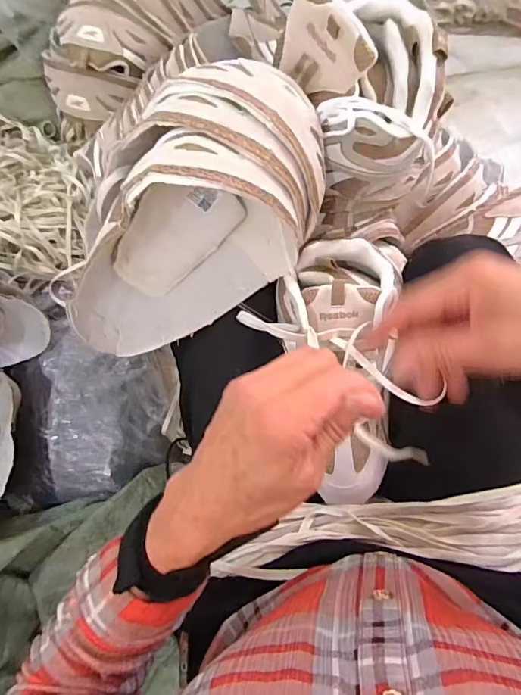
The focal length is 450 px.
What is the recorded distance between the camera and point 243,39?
0.785m

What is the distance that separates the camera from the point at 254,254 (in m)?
0.430

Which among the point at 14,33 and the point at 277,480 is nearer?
the point at 277,480

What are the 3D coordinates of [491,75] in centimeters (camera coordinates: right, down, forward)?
(40.3, -47.5, 79.1)

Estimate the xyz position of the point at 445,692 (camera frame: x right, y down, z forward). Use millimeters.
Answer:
(84, 156, 205)

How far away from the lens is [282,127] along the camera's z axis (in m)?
0.347

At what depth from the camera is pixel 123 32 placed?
72.2 centimetres

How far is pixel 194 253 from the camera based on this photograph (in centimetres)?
42.5

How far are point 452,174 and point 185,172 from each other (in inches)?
15.70

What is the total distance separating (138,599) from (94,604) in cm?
3.2

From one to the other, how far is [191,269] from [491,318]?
275 mm

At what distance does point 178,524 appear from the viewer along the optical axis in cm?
24.1

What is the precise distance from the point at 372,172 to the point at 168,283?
218 millimetres

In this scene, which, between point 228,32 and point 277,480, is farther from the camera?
point 228,32

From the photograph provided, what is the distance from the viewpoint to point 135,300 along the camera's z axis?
1.462 ft

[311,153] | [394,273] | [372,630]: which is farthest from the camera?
[394,273]

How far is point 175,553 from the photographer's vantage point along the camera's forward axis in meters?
0.242

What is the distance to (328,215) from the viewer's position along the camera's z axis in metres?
0.498

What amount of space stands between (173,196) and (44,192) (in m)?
0.468

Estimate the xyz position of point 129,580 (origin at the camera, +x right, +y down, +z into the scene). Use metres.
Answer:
(-0.072, 0.128, 0.250)

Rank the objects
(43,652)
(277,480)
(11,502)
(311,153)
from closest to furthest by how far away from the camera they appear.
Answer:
(277,480) → (43,652) → (311,153) → (11,502)

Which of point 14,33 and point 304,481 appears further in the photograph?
point 14,33

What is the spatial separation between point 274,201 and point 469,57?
65.2 centimetres
